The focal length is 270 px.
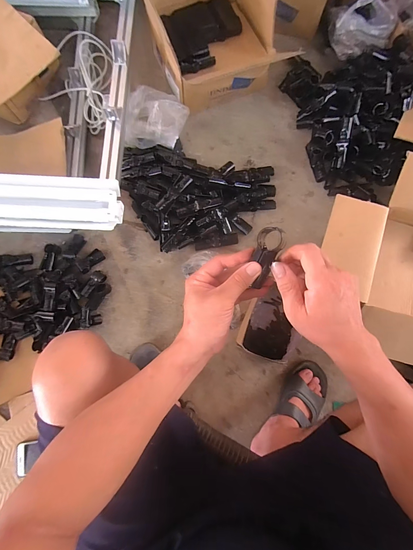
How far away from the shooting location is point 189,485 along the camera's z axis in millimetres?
399

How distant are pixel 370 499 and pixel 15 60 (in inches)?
52.61

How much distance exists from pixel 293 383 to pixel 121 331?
485 millimetres

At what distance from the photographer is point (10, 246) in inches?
31.37

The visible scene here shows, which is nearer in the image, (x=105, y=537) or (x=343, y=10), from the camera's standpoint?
(x=105, y=537)

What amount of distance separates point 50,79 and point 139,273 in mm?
772

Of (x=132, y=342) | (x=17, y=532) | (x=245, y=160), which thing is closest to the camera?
(x=17, y=532)

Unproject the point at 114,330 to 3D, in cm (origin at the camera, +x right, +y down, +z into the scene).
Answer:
(-25.7, 15.6, 74.2)

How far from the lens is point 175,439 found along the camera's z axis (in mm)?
421

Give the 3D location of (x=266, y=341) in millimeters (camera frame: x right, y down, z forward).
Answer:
(166, 184, 735)

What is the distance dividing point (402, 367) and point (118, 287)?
803 millimetres

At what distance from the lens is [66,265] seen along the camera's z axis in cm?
76.6

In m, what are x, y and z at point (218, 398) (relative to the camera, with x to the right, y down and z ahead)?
(0.034, 0.336, 0.724)

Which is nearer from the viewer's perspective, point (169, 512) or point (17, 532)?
point (17, 532)

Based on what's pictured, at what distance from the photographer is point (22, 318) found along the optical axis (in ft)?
2.408

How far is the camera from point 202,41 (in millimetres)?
863

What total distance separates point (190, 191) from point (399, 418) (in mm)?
682

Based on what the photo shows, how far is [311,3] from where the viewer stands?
0.898 meters

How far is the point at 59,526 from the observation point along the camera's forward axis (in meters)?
0.272

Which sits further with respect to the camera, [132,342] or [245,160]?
[245,160]

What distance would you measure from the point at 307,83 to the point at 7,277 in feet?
3.620

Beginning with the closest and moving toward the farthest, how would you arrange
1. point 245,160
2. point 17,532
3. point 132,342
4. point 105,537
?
point 17,532
point 105,537
point 132,342
point 245,160

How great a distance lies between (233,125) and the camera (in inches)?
36.03
